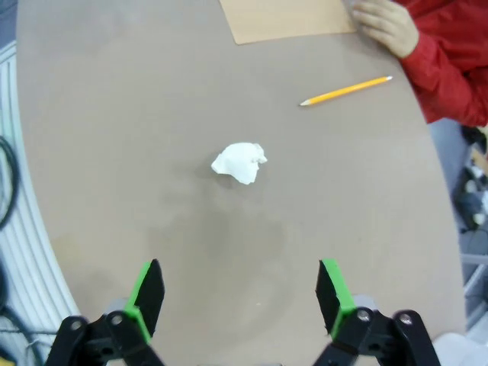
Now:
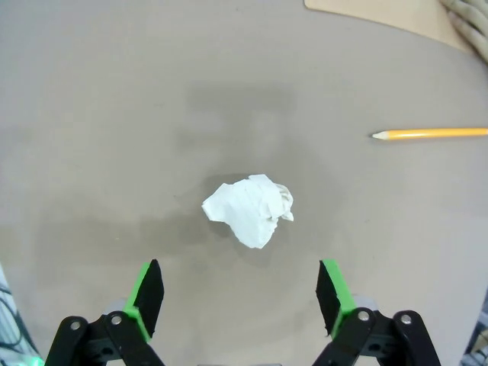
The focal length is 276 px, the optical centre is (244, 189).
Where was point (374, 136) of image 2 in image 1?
[301, 104]
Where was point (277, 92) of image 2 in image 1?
[235, 96]
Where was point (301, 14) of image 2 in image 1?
[237, 48]
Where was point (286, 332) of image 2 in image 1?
[292, 250]
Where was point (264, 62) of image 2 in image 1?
[223, 81]
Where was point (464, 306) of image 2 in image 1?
[430, 207]
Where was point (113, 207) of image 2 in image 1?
[152, 189]
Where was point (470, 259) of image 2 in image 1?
[413, 169]
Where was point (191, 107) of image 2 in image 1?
[189, 116]
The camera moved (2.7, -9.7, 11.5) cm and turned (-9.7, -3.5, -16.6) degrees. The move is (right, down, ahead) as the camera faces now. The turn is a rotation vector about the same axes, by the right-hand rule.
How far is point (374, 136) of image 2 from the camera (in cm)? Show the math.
Match in image 1: (301, 104)
Lens distortion: too large to triangulate
Estimated depth ≈ 20.9 cm
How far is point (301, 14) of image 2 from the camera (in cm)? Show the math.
Match in image 1: (237, 48)
Lens distortion: too large to triangulate
Estimated depth ≈ 19.2 cm
